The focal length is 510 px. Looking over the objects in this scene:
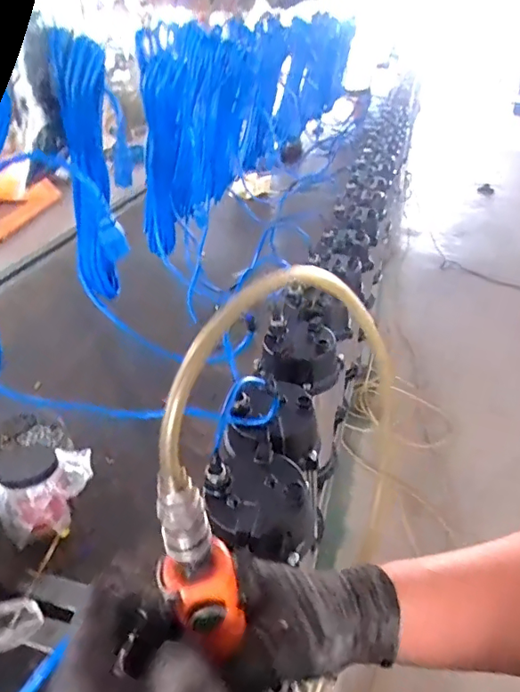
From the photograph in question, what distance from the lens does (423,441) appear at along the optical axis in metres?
2.13

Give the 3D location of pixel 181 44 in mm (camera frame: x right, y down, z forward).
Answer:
(-145, -557, 937)

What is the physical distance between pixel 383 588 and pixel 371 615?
20 millimetres

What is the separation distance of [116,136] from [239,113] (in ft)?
1.12

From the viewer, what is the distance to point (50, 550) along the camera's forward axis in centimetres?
78.3

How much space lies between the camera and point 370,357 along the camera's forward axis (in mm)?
2264

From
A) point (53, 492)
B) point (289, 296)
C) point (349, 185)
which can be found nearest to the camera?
point (53, 492)

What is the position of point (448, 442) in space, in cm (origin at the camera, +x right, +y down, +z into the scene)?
(79.2, 40.6, 213.9)

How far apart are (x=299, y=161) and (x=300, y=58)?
480mm

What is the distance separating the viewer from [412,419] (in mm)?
2153

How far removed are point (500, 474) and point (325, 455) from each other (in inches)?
58.16

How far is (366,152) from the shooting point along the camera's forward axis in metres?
1.79

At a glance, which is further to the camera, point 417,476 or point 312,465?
point 417,476

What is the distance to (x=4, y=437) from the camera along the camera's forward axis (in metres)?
0.92

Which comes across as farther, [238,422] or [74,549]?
[74,549]

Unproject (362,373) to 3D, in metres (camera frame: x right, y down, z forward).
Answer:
(0.448, 0.118, 2.217)

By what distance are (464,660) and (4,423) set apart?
2.805 feet

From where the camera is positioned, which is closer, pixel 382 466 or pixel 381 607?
pixel 381 607

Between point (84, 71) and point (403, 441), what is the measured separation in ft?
6.11

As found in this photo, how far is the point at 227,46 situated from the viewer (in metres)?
1.06

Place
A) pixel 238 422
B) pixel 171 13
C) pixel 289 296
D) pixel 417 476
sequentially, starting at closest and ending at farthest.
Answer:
pixel 238 422 < pixel 289 296 < pixel 171 13 < pixel 417 476

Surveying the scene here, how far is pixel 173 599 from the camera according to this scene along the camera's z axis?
0.26m

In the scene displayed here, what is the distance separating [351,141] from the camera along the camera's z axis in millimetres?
1763
